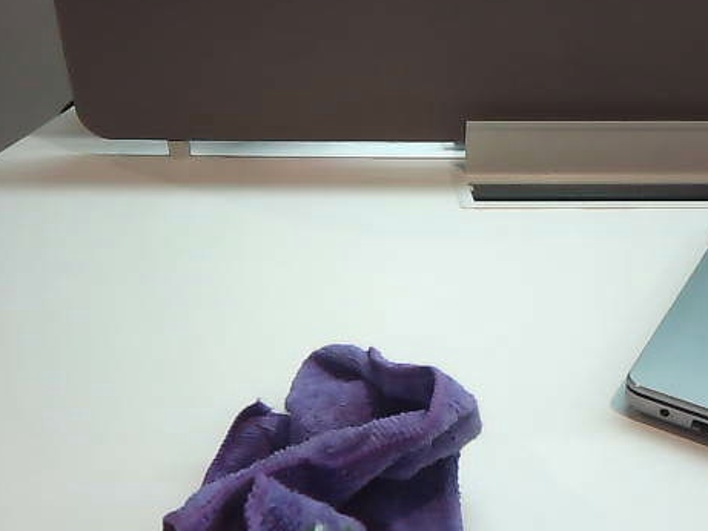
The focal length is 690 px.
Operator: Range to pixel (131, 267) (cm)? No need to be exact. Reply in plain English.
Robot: In camera coordinates, pixel (131, 267) has a depth of 56 cm.
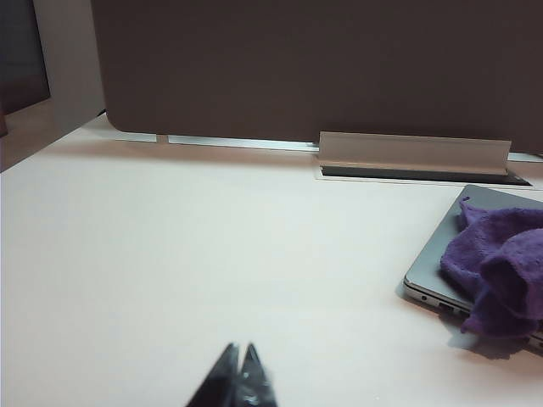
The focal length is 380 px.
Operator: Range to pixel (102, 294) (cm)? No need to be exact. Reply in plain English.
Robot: In camera coordinates, pixel (102, 294) has a depth of 37 cm.
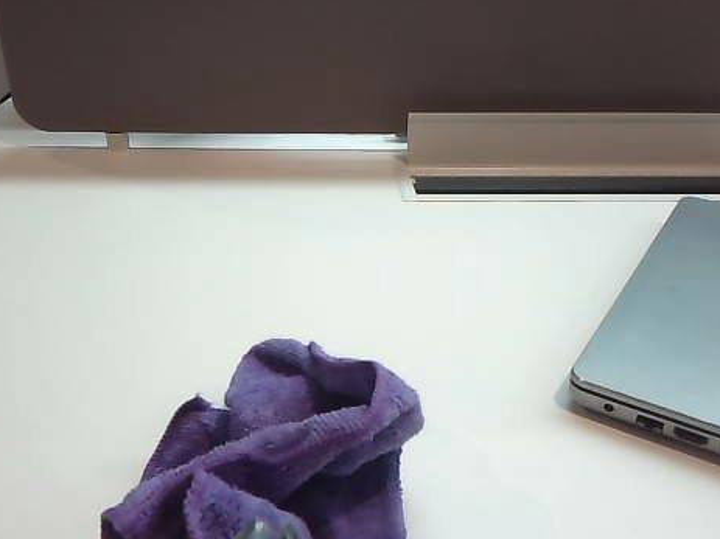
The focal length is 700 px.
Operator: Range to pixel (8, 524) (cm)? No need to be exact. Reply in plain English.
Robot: In camera coordinates, pixel (8, 524) has a depth of 31 cm.
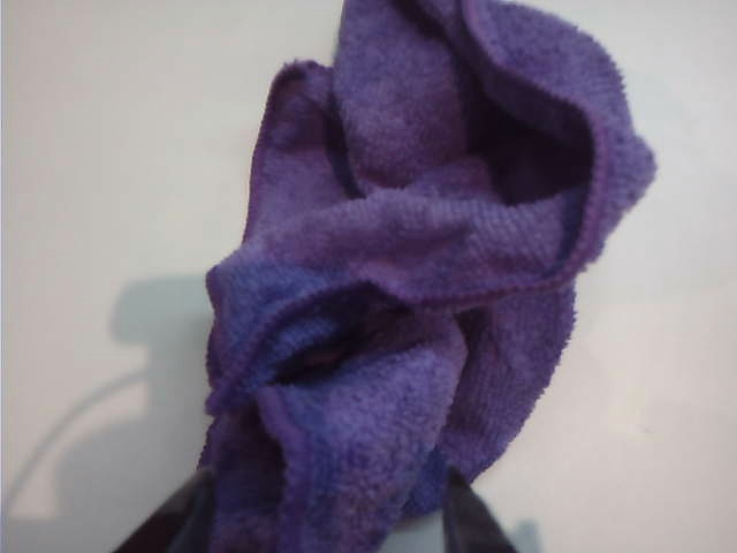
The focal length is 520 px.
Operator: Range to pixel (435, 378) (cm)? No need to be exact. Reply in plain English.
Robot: In camera coordinates, pixel (435, 378) has a depth of 13 cm.
